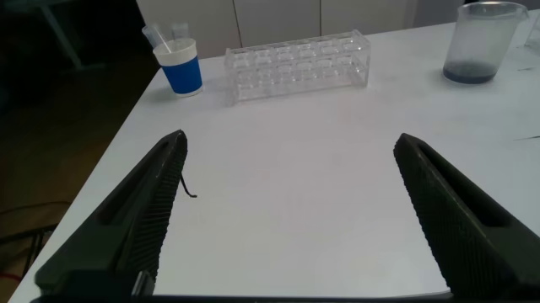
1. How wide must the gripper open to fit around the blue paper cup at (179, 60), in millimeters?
62 millimeters
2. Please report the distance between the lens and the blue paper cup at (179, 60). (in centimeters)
47.9 centimeters
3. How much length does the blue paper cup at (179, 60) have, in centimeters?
10.0 centimeters
